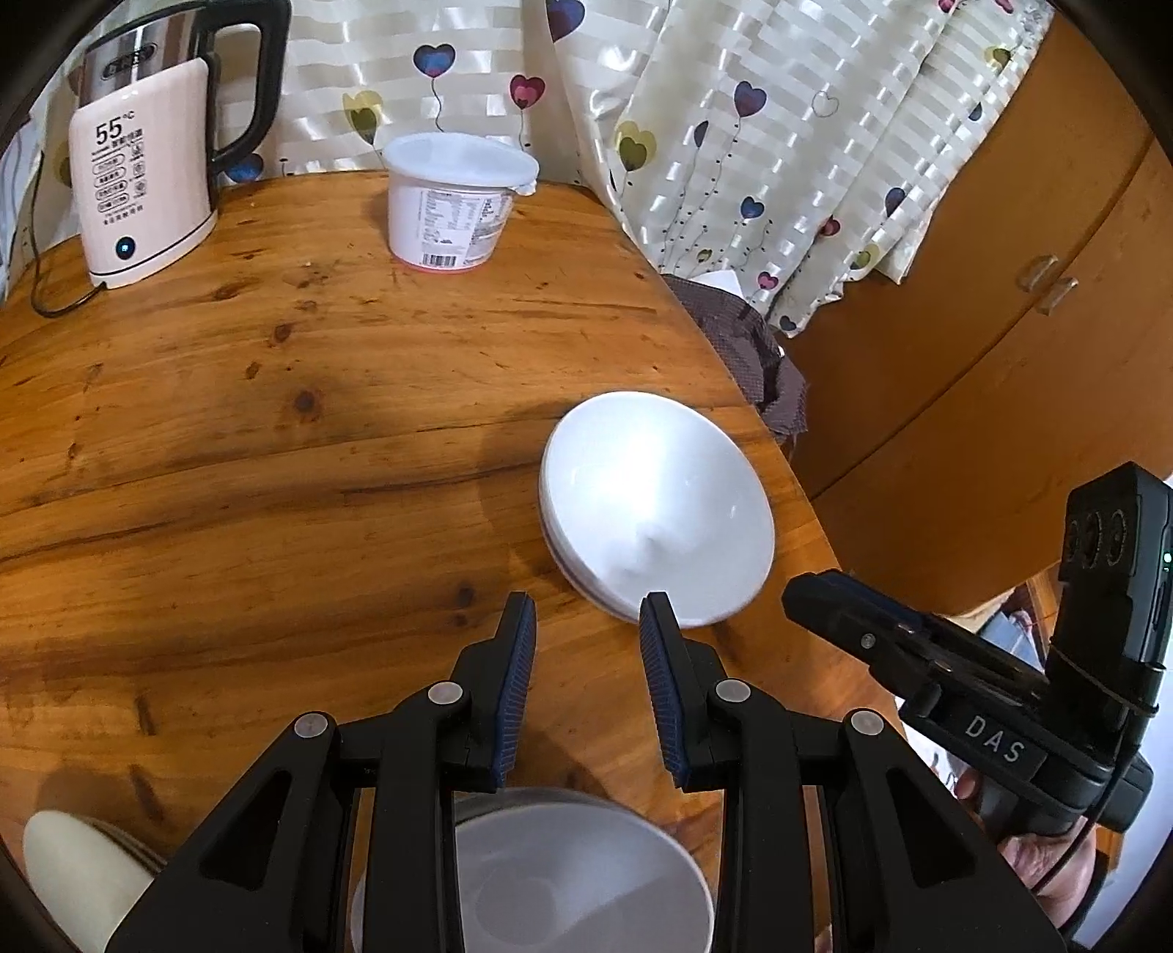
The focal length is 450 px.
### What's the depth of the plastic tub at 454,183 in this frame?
23.4 cm.

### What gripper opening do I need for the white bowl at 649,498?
10.9 cm.

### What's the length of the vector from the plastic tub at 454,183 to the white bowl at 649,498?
23.5 cm.

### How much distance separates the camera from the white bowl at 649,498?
23.2 cm.

